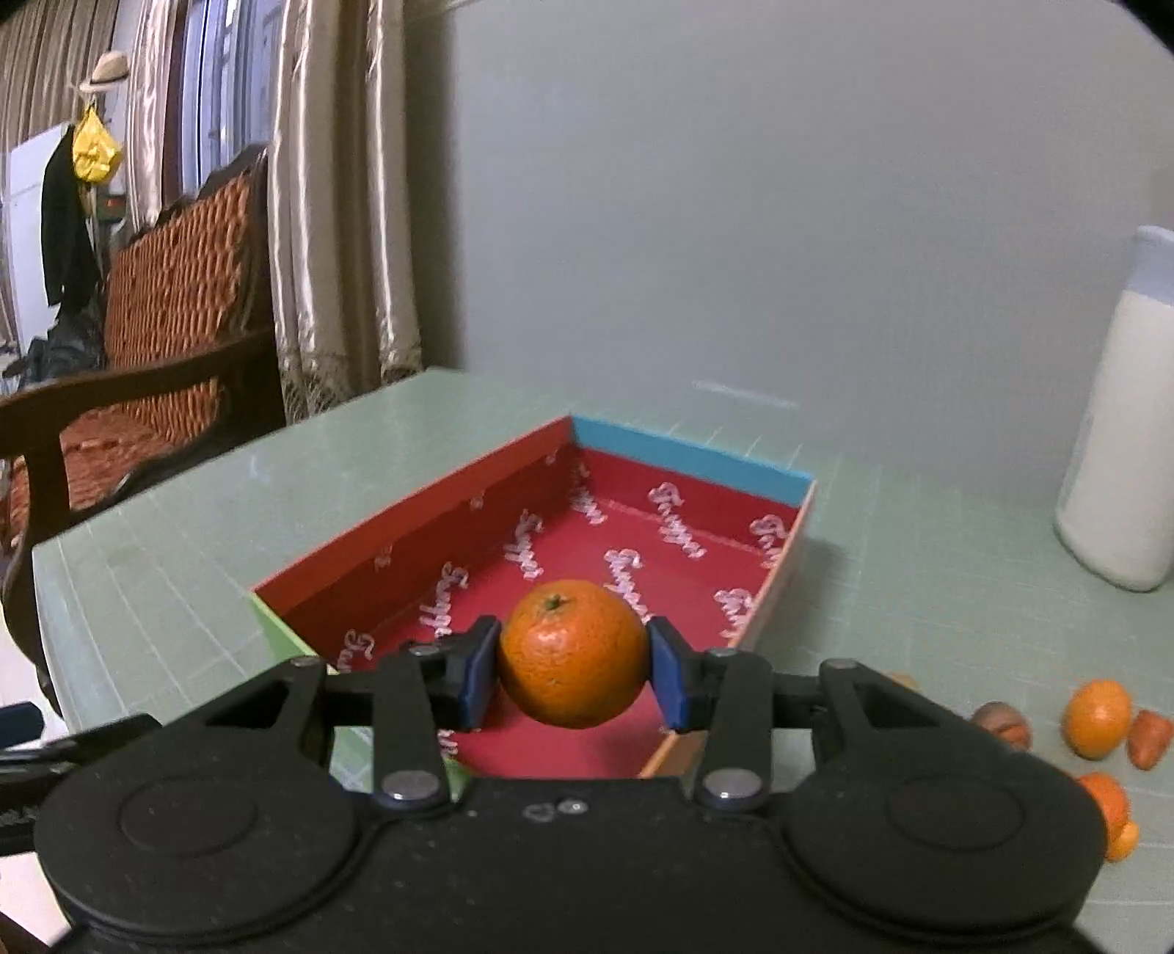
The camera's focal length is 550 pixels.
Question: If someone behind the camera can't find the small brown fruit at 1000,720, should I say check to the left or right of the orange at 572,650?
[A] right
[B] left
Answer: A

Question: To narrow the gap between the orange at 572,650 and the small brown fruit at 1000,720 by nudging only the small brown fruit at 1000,720, which side of the small brown fruit at 1000,720 do you touch, right or left, in the camera's view?
[A] right
[B] left
Answer: A

